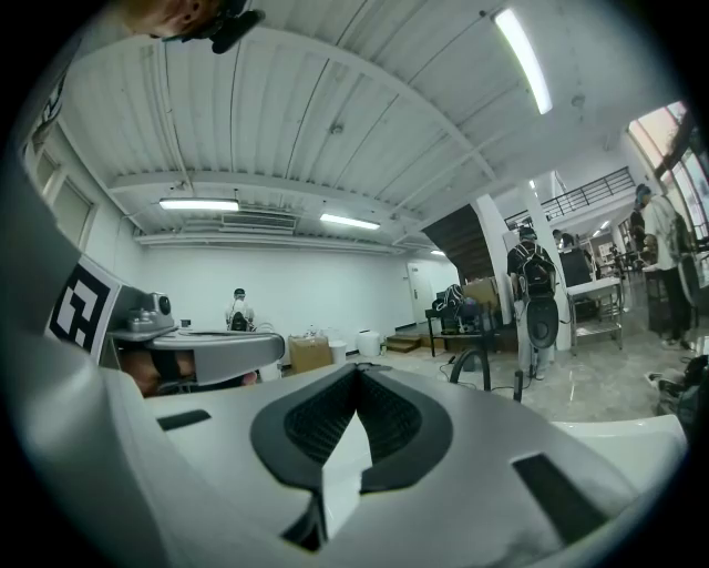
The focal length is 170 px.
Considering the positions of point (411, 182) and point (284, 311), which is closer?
point (411, 182)

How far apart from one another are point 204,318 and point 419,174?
450.2 cm

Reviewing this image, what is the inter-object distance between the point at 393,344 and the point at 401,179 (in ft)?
10.98

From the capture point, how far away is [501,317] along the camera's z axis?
8.011 feet

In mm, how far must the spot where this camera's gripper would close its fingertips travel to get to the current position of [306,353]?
2766

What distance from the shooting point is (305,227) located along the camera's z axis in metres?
3.48

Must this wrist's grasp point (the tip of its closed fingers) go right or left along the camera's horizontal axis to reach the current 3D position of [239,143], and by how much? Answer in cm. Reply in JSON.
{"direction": "left", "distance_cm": 129.9}

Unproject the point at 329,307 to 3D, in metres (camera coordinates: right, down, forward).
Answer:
(-0.606, 0.588, 3.709)

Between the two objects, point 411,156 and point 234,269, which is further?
point 234,269

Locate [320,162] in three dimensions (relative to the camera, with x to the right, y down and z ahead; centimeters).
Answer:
(-46.4, -154.8, 187.7)

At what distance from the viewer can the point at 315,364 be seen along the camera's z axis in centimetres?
255.2

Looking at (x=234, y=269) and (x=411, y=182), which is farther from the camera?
(x=234, y=269)

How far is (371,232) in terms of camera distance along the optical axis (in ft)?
13.28

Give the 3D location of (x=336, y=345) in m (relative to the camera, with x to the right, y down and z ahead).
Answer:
(-0.380, 1.198, 3.009)

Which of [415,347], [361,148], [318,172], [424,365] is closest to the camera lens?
[361,148]

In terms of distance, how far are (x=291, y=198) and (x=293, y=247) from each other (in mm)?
1295

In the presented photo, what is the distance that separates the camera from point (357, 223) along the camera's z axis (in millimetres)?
2907

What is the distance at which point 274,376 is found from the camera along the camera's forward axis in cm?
219.0

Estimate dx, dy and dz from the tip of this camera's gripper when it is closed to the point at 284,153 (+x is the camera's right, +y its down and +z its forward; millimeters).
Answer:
(-864, -1597, 1523)

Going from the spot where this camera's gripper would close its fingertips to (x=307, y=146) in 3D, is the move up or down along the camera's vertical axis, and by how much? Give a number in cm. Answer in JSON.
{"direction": "up", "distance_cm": 163.1}

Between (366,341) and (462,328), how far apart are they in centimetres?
194.3

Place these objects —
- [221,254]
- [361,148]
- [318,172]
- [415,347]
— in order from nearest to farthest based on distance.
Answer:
[361,148]
[318,172]
[221,254]
[415,347]

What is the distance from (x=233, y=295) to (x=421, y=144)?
394.9 centimetres

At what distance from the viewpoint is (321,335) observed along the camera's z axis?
3.06 meters

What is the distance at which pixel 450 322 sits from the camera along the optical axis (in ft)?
9.65

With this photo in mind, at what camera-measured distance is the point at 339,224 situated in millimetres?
3527

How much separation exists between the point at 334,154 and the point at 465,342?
3567mm
